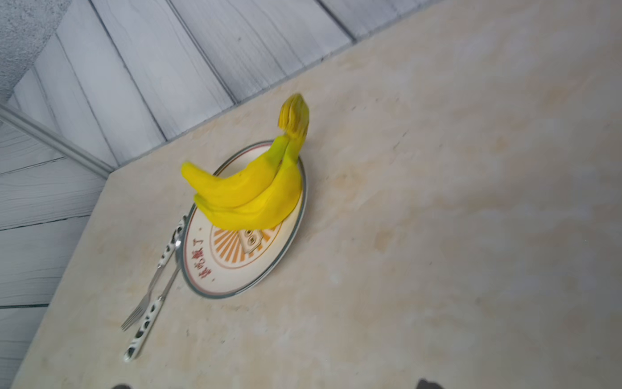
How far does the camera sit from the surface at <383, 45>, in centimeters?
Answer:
I'd estimate 40.4 centimeters.
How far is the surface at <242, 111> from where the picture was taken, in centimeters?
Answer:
I'd say 51.1 centimeters.
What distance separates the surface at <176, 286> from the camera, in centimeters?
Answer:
The camera is 37.9 centimeters from the surface at <176, 286>.
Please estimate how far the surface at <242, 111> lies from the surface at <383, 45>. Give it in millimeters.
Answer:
approx 238 millimeters
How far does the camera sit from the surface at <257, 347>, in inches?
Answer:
10.9 inches or so.
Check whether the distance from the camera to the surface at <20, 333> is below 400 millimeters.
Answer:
No.
